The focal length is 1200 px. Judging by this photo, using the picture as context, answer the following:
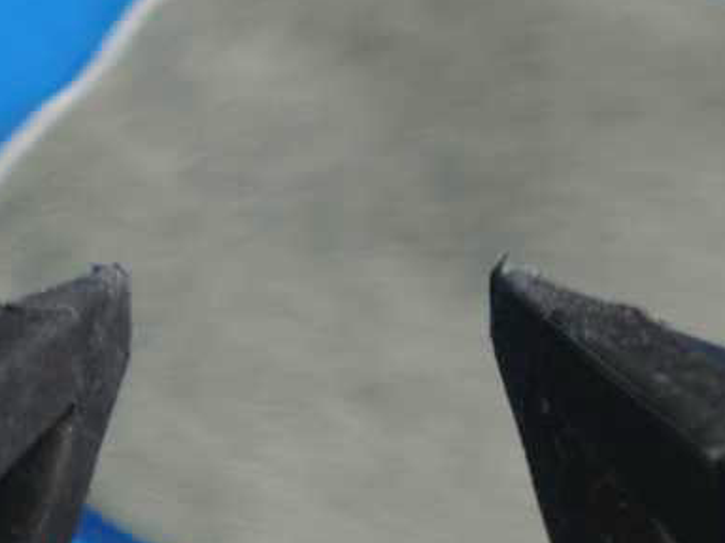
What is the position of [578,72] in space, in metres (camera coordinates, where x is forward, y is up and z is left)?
(0.325, 0.053, -0.058)

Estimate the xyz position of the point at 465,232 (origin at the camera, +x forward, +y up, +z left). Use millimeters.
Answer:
(297, 10, -25)

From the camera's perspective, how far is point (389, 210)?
0.30 meters

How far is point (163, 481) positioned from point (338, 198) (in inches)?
3.28

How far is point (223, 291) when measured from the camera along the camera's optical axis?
0.927ft

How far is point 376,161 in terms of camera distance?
30.4 cm

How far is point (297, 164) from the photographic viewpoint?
0.30 meters

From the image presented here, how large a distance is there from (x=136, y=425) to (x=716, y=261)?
146mm

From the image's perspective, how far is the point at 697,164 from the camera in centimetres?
31.4

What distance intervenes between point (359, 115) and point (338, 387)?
7.6 cm

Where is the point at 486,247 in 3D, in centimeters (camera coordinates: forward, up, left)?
(29.5, 0.6, -3.0)

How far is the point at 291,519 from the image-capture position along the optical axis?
0.26 meters

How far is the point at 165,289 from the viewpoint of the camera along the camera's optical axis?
281mm

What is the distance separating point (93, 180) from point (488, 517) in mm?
125

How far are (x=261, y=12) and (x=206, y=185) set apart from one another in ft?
0.19

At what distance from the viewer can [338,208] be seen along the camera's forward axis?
0.30 meters

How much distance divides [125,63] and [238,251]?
0.07 metres

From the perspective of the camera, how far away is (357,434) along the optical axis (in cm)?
26.8
